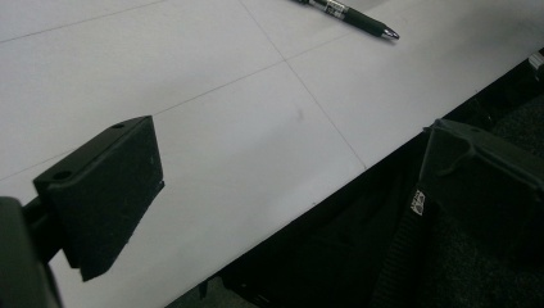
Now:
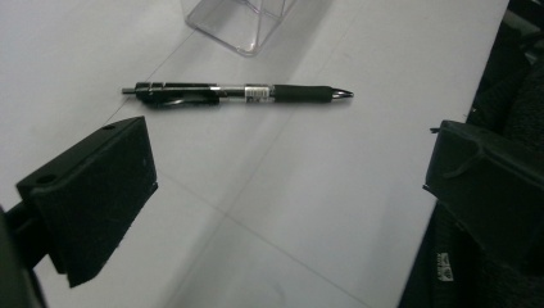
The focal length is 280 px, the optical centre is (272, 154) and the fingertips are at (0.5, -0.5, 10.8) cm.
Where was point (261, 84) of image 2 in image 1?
[340, 3]
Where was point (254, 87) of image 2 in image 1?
[335, 2]
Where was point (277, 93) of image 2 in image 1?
[348, 13]
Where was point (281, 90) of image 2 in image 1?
[351, 12]
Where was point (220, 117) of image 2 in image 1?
[303, 12]
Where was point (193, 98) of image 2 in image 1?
out of view
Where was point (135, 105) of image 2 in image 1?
out of view
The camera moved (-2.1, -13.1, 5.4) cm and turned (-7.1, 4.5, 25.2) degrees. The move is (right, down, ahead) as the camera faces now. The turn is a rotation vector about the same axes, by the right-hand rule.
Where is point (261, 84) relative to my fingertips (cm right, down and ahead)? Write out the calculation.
In image 1: (340, 3)
Lens distortion: small
Corrected for the turn = (340, 3) rotated by (7.1, -4.5, -25.2) degrees = (239, -54)
Shift in y = -54 - 84 = -138 px
Pixels from centre = -54 - 154 = -208 px
Depth = (focal length * move down - pixels from centre * move ahead) / shift = (280 * (-13.1) - (-208) * 5.4) / (-138) = (-3668 - (-1123.2)) / (-138) = -2544.8 / (-138) = 18.4 cm
Right of the camera = (x - centre x) * depth / focal length = (261 - 272) * 18.4 / 280 = -0.7 cm
Down from the camera = (y - centre y) * depth / focal length = (84 - 154) * 18.4 / 280 = -4.6 cm
Offset = (right, down, depth) - fingertips = (-0.7, -4.6, 18.4) - (0.5, -0.5, 10.8) = (-1.2, -4.1, 7.6) cm
Between the fingers? no
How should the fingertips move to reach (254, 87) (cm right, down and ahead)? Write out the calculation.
In image 1: (335, 2)
Lens distortion: small
Corrected for the turn = (335, 2) rotated by (7.1, -4.5, -25.2) degrees = (234, -53)
Shift in y = -53 - 87 = -140 px
Pixels from centre = -53 - 154 = -207 px
Depth = (focal length * move down - pixels from centre * move ahead) / shift = (280 * (-13.1) - (-207) * 5.4) / (-140) = (-3668 - (-1117.8)) / (-140) = -2550.2 / (-140) = 18.2 cm
Right of the camera = (x - centre x) * depth / focal length = (254 - 272) * 18.2 / 280 = -1.2 cm
Down from the camera = (y - centre y) * depth / focal length = (87 - 154) * 18.2 / 280 = -4.4 cm
Offset = (right, down, depth) - fingertips = (-1.2, -4.4, 18.2) - (0.5, -0.5, 10.8) = (-1.7, -3.9, 7.4) cm
Between the fingers? no
